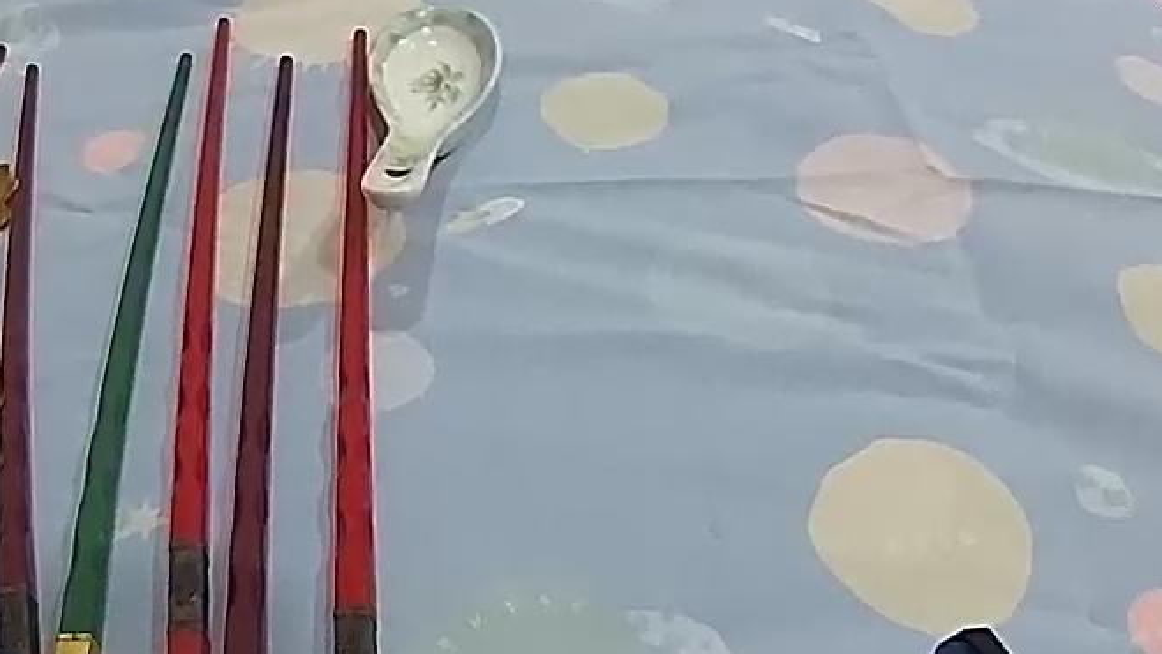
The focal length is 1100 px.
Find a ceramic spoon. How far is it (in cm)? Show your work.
Location: (432, 67)
Edges: (375, 103), (483, 110)
Size in pixels = sqrt((483 - 375)**2 + (110 - 103)**2) = 108 px
Actual size ~ 3.0 cm
Depth = focal length * actual size / size in pixels = 1100 * 3.0 / 108 = 30.6 cm
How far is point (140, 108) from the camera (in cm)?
31.2
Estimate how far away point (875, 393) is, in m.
0.230
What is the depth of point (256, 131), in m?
0.302
